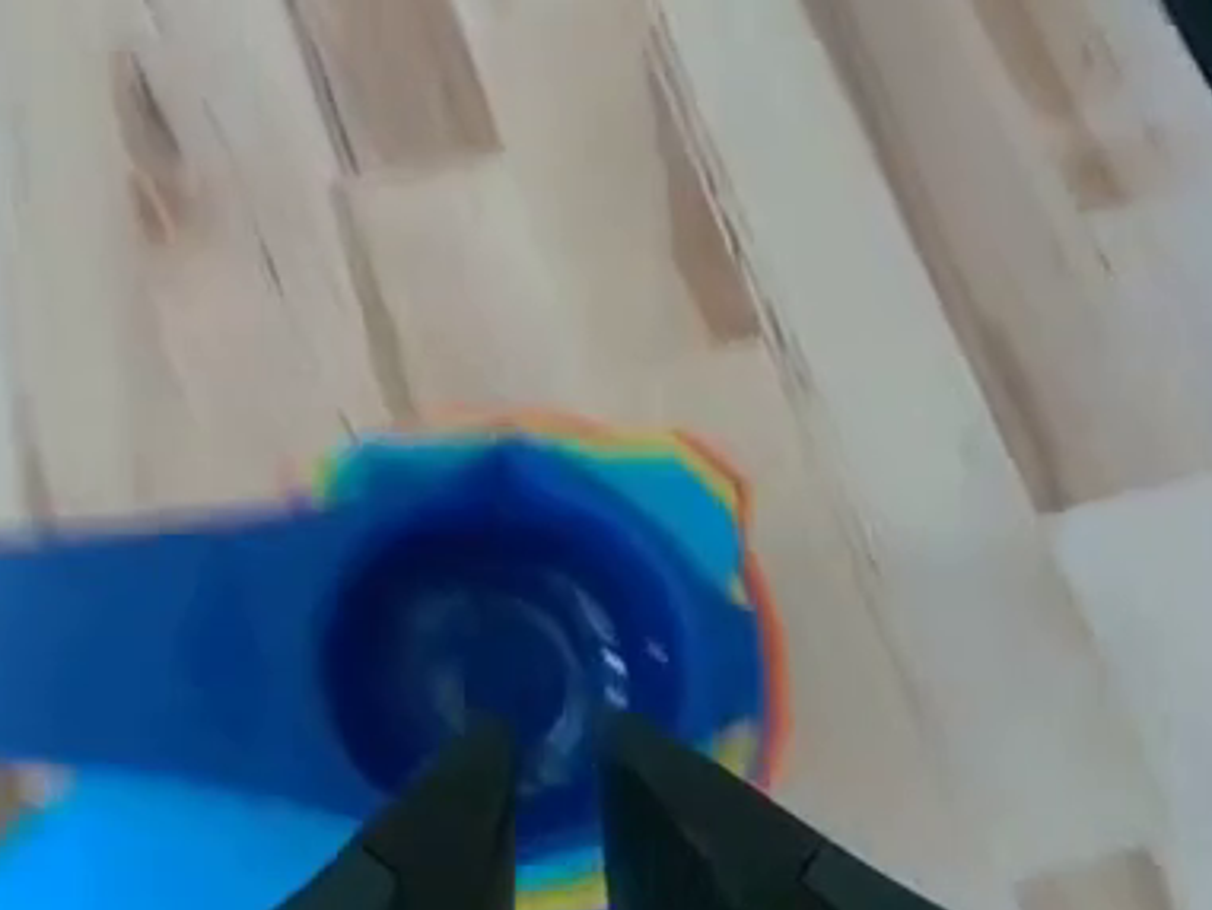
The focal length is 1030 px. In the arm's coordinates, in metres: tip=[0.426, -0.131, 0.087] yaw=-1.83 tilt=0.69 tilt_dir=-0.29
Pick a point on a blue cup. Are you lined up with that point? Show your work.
Blue cup: pixel (513, 650)
Going straight down, the gripper lands at: (542, 799)
Gap right in the picture ≈ -0.004 m
Gap up in the picture ≈ 0.021 m
Picture right, in the arm's axes = (cos(yaw), sin(yaw)) = (cos(-1.83), sin(-1.83)) = (-0.256, -0.967)
Picture up, in the arm's axes = (-sin(yaw), cos(yaw)) = (0.967, -0.256)
Move = gap right * picture right + gap up * picture up = -0.004 * (-0.256, -0.967) + 0.021 * (0.967, -0.256) = (0.021, -0.002) m
New position = tip + move = (0.426, -0.131) + (0.021, -0.002) = (0.447, -0.133) m
Length of the move = sqrt(0.021^2 + (-0.002)^2) = 0.021 m
Lined up (within 0.02 m)? 0.021 >= 0.02, so no
